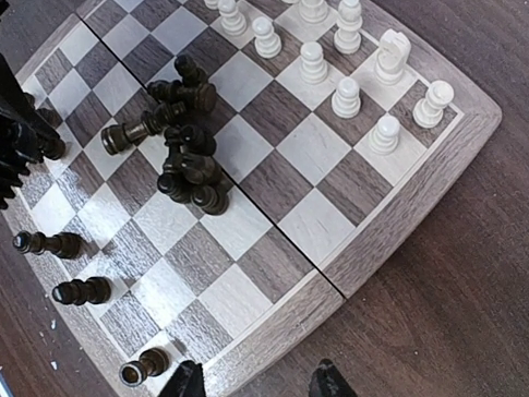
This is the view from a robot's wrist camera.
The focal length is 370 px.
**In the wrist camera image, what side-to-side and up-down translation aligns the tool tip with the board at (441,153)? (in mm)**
Move the gripper 103 mm right and 25 mm up.

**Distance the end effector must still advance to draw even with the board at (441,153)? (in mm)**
Looks like 112 mm.

